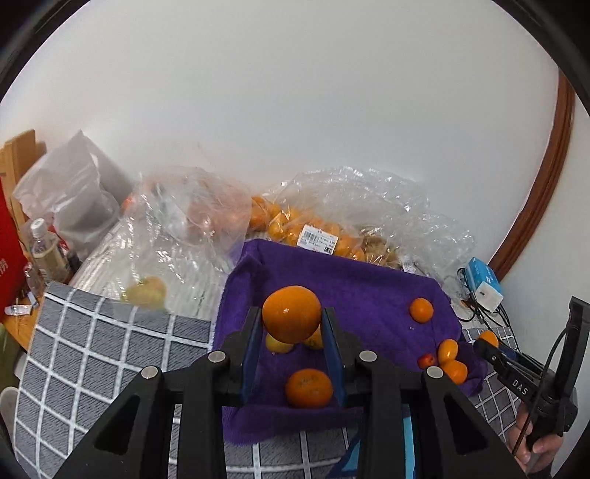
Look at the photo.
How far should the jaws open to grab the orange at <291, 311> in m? 0.030 metres
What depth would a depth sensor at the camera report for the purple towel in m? 0.316 metres
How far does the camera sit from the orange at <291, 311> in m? 0.107 metres
